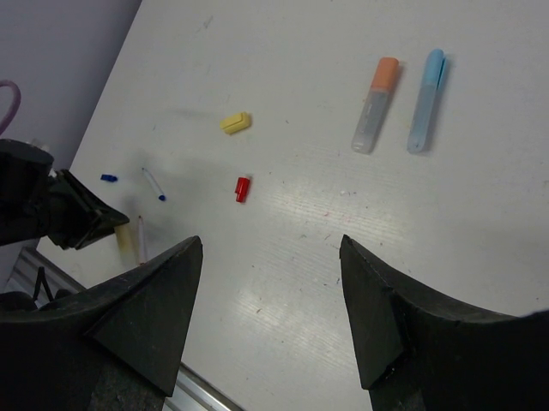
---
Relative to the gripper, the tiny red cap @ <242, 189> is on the left.
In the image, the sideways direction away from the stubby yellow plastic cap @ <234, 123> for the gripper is right.
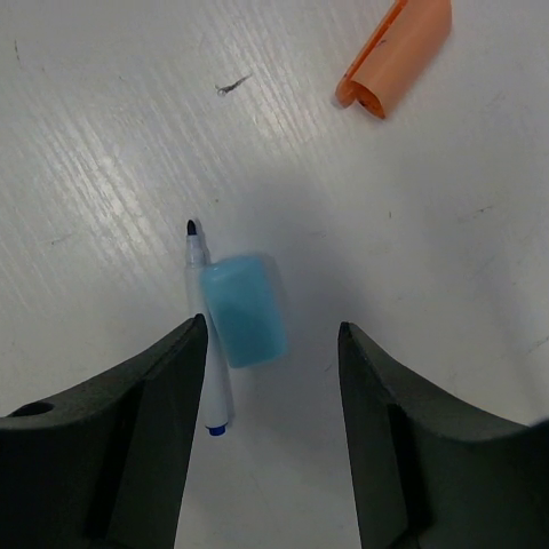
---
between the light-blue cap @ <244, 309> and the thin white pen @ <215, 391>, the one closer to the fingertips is the light-blue cap.
